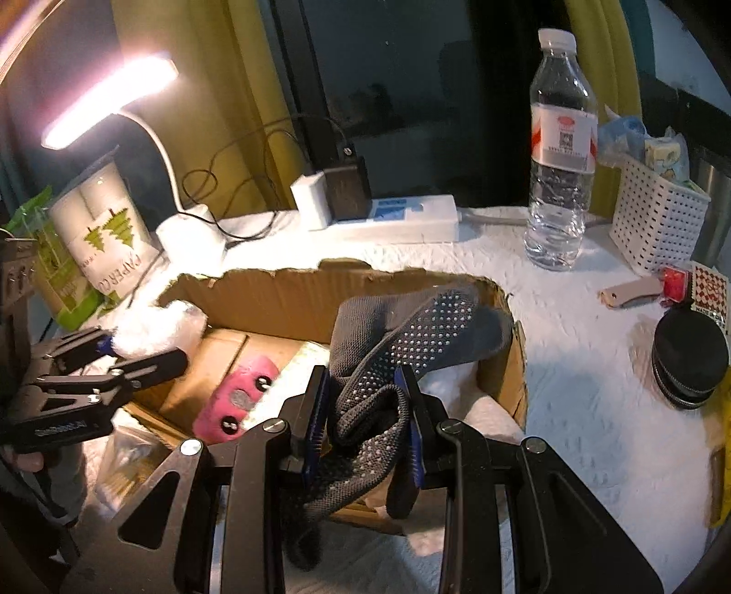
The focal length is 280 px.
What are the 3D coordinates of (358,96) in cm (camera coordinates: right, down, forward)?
(-0.7, -49.9, 56.8)

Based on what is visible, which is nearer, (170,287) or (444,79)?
(170,287)

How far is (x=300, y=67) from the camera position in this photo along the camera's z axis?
48.4cm

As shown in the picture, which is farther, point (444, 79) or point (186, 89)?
point (444, 79)

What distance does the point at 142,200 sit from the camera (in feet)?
1.58

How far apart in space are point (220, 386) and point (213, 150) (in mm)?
453

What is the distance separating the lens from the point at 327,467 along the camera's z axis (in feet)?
0.28

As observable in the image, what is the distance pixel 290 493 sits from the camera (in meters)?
0.07

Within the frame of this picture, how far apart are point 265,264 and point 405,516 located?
12.09 inches

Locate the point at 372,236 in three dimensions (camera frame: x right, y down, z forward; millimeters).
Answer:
(13, -69, 304)

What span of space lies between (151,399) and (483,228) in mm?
386

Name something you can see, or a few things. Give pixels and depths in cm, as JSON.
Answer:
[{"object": "cardboard box", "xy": [283, 293], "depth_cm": 19.5}, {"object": "dark dotted sock", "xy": [402, 338], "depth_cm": 12.8}]

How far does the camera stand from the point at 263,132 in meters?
0.44

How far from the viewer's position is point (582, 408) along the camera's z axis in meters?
0.13

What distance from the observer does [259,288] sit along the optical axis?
19.9 cm

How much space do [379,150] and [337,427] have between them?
0.72m

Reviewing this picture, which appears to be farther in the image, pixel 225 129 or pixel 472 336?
pixel 225 129

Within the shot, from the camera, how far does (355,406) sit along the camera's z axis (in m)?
0.10
